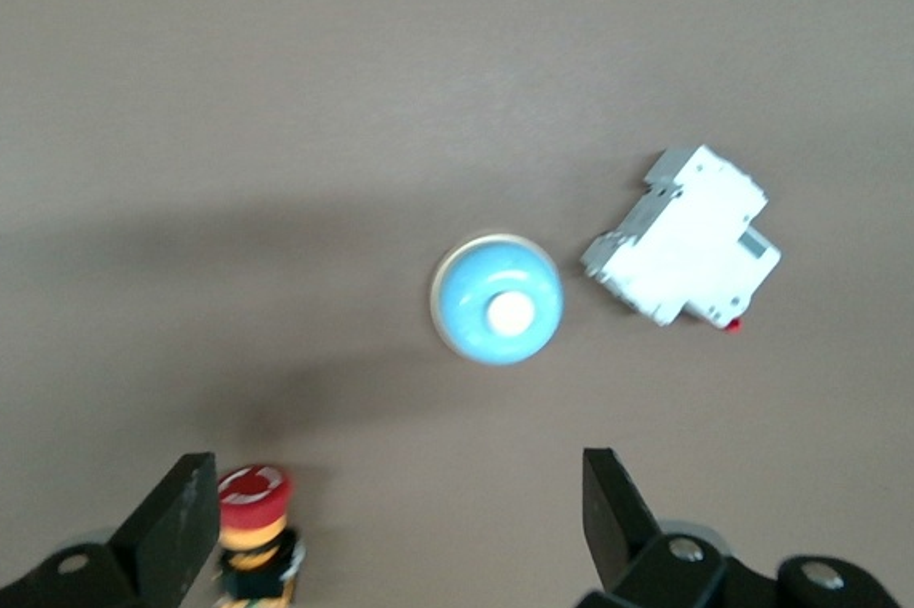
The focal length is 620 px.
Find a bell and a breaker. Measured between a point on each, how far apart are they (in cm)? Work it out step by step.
Bell: at (498, 301), depth ≈ 27.4 cm
Breaker: at (682, 260), depth ≈ 28.6 cm
Difference across the image ≈ 8.8 cm
Depth difference = 28.6 - 27.4 = 1.2 cm
Total distance = √(difference across the image² + depth difference²) = √(8.8² + 1.2²) = 8.9 cm
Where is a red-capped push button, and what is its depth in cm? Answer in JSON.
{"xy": [253, 520], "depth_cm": 28.3}
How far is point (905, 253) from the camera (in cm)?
33.1
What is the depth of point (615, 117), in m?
0.311
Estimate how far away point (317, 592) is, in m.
0.322
